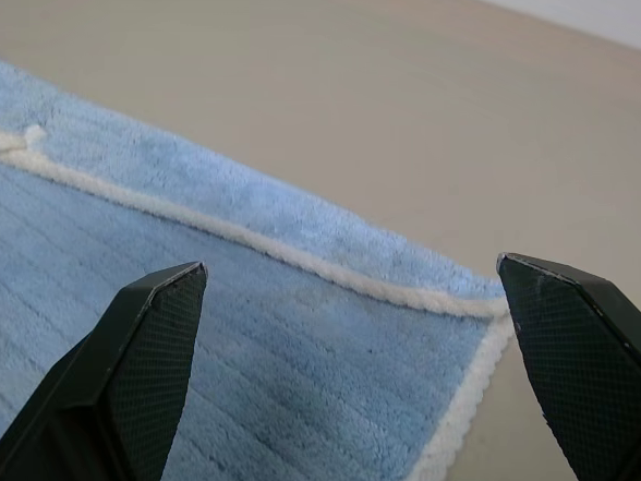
Please identify which of the spot at [192, 287] and the spot at [287, 220] is nearest the camera.
Answer: the spot at [192, 287]
Which one is closer to the lens, the spot at [160, 183] or the spot at [554, 346], in this image?
Answer: the spot at [554, 346]
Roughly how far is the spot at [268, 451] from the spot at [192, 287] in the actual scene?
Answer: 5.5 centimeters
Camera distance of the spot at [314, 446]?
Answer: 11.9 centimeters
From the camera's point of view, which is nearer: the spot at [229, 206] or the spot at [268, 451]?
Answer: the spot at [268, 451]
Estimate the distance that separates the spot at [287, 220] and the spot at [314, 446].
Answer: 9.1 centimeters
